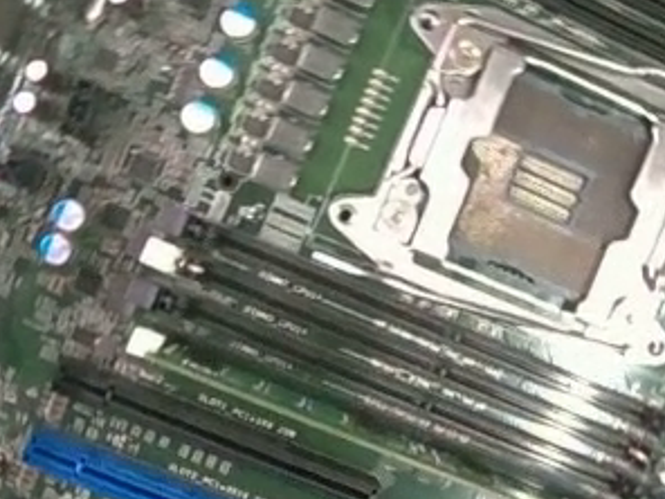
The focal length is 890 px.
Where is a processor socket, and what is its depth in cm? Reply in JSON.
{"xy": [538, 201], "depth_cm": 24.1}
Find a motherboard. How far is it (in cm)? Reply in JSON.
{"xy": [452, 174], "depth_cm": 23.3}
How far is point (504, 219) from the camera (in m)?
0.240
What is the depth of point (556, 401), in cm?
24.7
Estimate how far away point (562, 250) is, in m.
0.243
